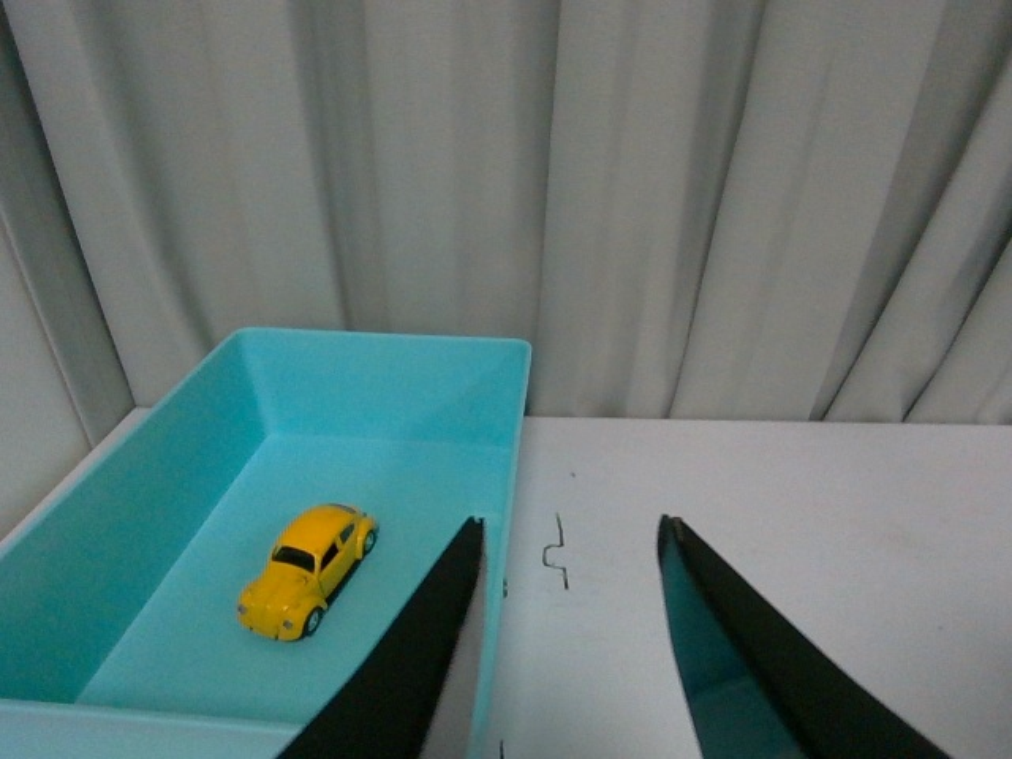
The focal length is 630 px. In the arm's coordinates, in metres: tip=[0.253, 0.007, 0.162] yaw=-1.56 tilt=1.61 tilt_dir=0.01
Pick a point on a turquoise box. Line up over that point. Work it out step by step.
Turquoise box: pixel (128, 657)
Spot straight below the gripper: below the image
Gap right in the image: about -0.224 m
Gap up in the image: about 0.172 m
Image right, in the arm's axes = (cos(yaw), sin(yaw)) = (cos(-1.56), sin(-1.56)) = (0.011, -1.000)
Image up, in the arm's axes = (-sin(yaw), cos(yaw)) = (1.000, 0.011)
Move = gap right * image right + gap up * image up = -0.224 * (0.011, -1.000) + 0.172 * (1.000, 0.011) = (0.170, 0.226) m
Target = tip + move = (0.253, 0.007) + (0.170, 0.226) = (0.423, 0.233) m
Distance to move = sqrt(0.170^2 + 0.226^2) = 0.283 m
Lined up before moving (within 0.02 m)? 0.283 >= 0.02, so no
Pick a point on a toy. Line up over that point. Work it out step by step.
Toy: pixel (332, 536)
Spot straight below the gripper: below the image
Gap right in the image: about -0.113 m
Gap up in the image: about 0.229 m
Image right, in the arm's axes = (cos(yaw), sin(yaw)) = (cos(-1.56), sin(-1.56)) = (0.011, -1.000)
Image up, in the arm's axes = (-sin(yaw), cos(yaw)) = (1.000, 0.011)
Move = gap right * image right + gap up * image up = -0.113 * (0.011, -1.000) + 0.229 * (1.000, 0.011) = (0.228, 0.116) m
Target = tip + move = (0.253, 0.007) + (0.228, 0.116) = (0.481, 0.123) m
Distance to move = sqrt(0.228^2 + 0.116^2) = 0.256 m
Lined up before moving (within 0.02 m)? 0.256 >= 0.02, so no
